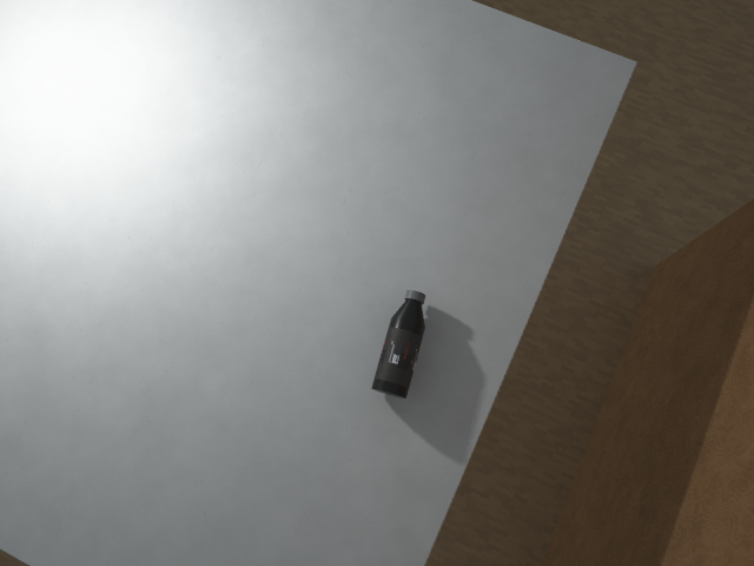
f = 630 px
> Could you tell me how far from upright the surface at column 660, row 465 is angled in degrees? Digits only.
0
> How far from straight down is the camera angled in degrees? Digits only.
14
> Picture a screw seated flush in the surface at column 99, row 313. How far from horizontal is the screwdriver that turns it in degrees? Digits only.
90
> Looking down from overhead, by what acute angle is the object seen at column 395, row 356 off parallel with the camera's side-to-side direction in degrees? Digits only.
74
